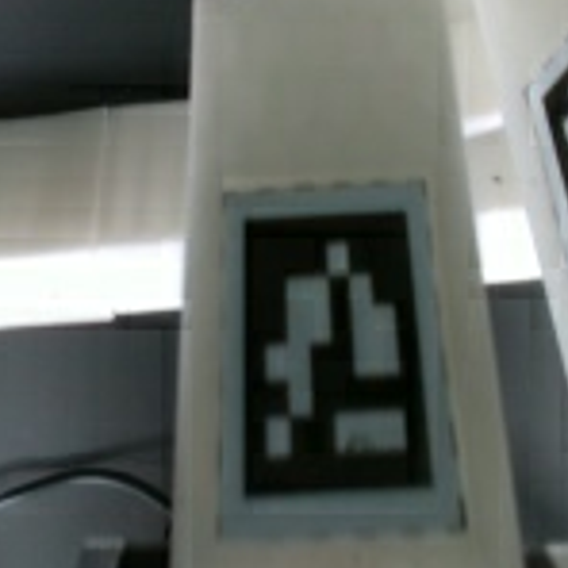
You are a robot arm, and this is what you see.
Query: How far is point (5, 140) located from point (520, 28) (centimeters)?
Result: Around 15.1 cm.
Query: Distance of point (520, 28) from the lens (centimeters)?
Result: 12.7 cm or so.
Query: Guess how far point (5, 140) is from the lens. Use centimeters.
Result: 19.0 cm.
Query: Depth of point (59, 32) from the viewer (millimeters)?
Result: Somewhere near 176 mm.
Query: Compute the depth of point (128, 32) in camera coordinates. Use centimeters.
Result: Roughly 17.6 cm.
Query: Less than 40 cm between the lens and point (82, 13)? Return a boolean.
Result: True
